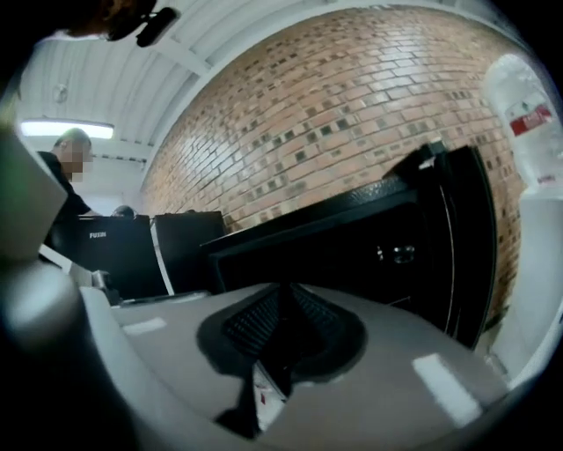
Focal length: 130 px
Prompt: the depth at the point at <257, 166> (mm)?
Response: 582 mm, roughly.

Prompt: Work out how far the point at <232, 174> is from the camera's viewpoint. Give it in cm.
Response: Depth: 65.0 cm.

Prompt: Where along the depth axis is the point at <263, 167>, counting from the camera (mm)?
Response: Depth: 569 mm.

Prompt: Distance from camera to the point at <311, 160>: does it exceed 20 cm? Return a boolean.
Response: true

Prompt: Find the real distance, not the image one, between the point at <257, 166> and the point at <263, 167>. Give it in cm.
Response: My estimate is 3.5 cm.

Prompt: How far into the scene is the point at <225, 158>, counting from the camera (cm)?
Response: It's 66.4 cm away.

